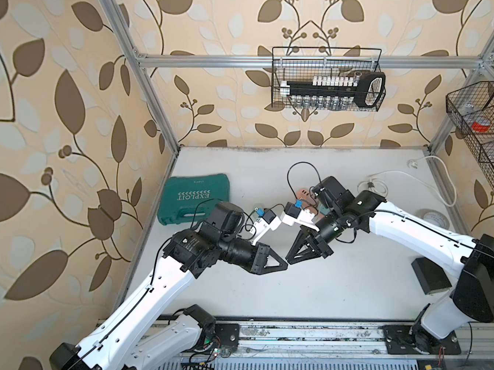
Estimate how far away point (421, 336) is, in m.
0.651
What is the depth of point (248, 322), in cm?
79.2
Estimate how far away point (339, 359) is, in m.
0.723
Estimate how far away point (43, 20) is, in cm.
61.7
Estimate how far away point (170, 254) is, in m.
0.492
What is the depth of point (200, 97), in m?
1.072
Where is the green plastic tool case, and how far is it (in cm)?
(181, 200), 99.5 cm
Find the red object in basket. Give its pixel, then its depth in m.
(477, 126), 0.817 m
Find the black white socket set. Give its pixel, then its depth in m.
(365, 89), 0.855 m
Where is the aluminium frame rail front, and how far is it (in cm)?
(256, 348), 73.7 cm
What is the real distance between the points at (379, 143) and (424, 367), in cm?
84.7
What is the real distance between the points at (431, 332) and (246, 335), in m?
0.475
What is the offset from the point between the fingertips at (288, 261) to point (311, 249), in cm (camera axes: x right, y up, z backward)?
5.4, 3.3, 1.3
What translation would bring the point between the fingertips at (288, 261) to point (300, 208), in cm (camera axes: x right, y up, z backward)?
2.8, 13.1, 2.4
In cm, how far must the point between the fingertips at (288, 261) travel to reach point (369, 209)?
23.8
